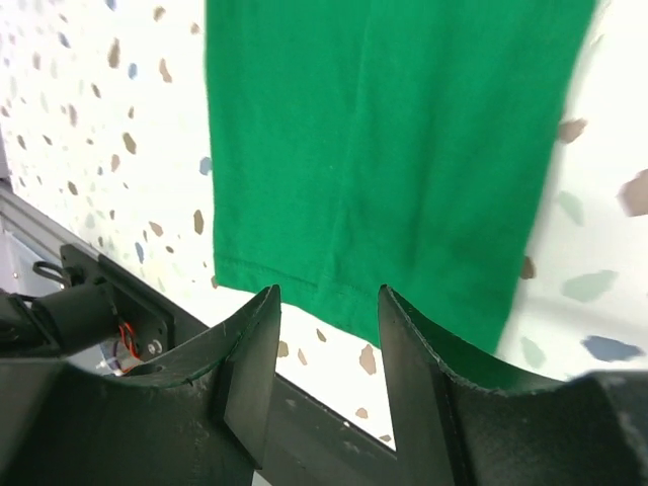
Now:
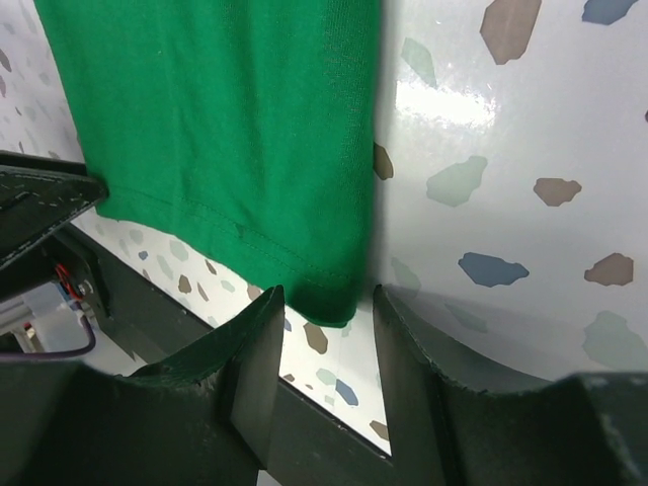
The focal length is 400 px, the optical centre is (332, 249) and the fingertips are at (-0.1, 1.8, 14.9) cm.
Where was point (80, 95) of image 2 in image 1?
[228, 186]
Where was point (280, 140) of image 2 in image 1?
[439, 244]
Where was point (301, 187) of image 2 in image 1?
[452, 279]
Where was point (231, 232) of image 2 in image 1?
[373, 308]
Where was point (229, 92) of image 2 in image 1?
[399, 205]
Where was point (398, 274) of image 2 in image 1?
[526, 350]
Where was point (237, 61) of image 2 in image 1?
[417, 187]
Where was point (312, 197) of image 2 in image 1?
[462, 287]
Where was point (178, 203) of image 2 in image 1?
[327, 281]
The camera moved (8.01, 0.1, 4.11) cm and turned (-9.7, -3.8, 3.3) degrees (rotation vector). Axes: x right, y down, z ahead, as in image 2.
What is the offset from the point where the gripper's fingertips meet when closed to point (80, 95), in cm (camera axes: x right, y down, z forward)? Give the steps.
Match in image 1: (228, 186)
Lens distortion: small
Without the rotation = (228, 186) rotated by (9.7, 3.8, -3.3) degrees = (247, 121)
Shift in x = 247 - 80 = 167 px
Pixels from centre = 247 - 332 = -85 px
Depth = (focal length * move right - pixels from centre * move ahead) / shift = (400 * 8.01 - (-85) * 4.11) / 167 = (3204 - (-349.35)) / 167 = 3553.35 / 167 = 21.3 cm
Right of the camera ≈ -13.6 cm
Down from the camera ≈ -8.3 cm
Offset = (right, down, depth) - fingertips = (-13.6, -8.3, 21.3) - (-0.1, 1.8, 14.9) = (-13.5, -10.1, 6.4) cm
Is that point where the fingertips would close? no
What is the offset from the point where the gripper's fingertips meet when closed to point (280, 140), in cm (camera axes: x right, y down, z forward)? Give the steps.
Match in image 1: (439, 244)
Lens distortion: small
Without the rotation = (439, 244) rotated by (9.7, 3.8, -3.3) degrees = (468, 167)
Shift in x = 468 - 280 = 188 px
Pixels from centre = 468 - 332 = 136 px
Depth = (focal length * move right - pixels from centre * move ahead) / shift = (400 * 8.01 - 136 * 4.11) / 188 = (3204 - 558.96) / 188 = 2645.04 / 188 = 14.1 cm
Right of the camera = (x - centre x) * depth / focal length = (280 - 332) * 14.1 / 400 = -1.8 cm
Down from the camera = (y - centre y) * depth / focal length = (140 - 249) * 14.1 / 400 = -3.8 cm
Offset = (right, down, depth) - fingertips = (-1.8, -3.8, 14.1) - (-0.1, 1.8, 14.9) = (-1.7, -5.6, -0.8) cm
Is that point where the fingertips would close? no
